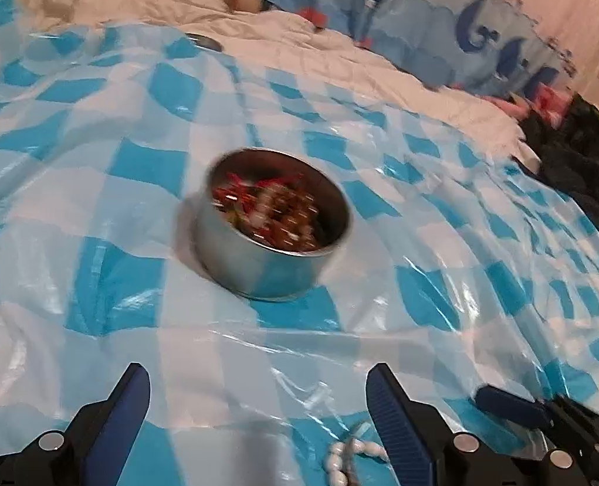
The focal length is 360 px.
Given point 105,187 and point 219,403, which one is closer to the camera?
point 219,403

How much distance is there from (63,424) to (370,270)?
8.69 inches

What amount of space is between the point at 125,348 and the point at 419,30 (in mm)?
1146

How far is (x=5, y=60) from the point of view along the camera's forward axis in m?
0.28

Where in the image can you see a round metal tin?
[273,240]

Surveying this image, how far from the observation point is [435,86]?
1.00 m

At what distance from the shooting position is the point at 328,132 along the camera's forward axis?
1.426ft

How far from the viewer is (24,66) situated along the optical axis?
1.064ft

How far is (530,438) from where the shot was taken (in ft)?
0.66

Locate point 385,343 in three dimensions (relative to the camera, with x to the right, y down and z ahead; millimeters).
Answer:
(55, 62, 217)

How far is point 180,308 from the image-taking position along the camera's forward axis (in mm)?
192

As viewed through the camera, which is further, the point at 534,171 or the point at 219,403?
the point at 534,171

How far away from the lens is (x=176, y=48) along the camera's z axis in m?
0.38

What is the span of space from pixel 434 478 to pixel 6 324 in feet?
0.61

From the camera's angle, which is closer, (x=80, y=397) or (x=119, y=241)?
(x=80, y=397)

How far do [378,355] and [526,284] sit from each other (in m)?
0.24

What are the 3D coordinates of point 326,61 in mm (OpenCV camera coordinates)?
(69, -406, 737)

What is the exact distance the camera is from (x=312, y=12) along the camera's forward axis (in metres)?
0.92
